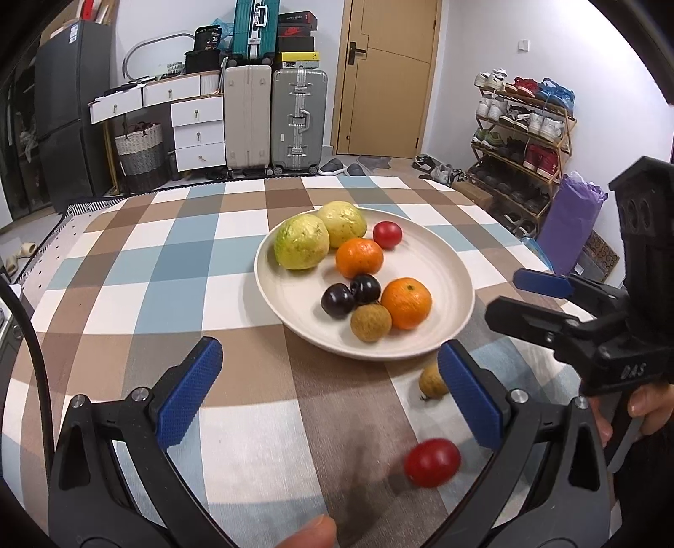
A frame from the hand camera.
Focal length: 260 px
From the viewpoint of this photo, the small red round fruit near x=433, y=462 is 0.10m away.
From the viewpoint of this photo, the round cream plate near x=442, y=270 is 0.25m away.
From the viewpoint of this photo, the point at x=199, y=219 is 0.31m away.
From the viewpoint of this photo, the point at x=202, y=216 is 0.31m away.
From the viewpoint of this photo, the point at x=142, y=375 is 0.14m away.
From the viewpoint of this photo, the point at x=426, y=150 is 2.31m away.
